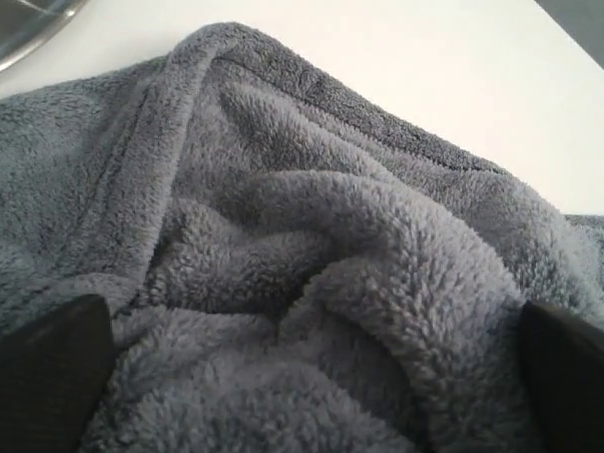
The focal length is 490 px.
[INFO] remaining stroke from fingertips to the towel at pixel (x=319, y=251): 0.040 m
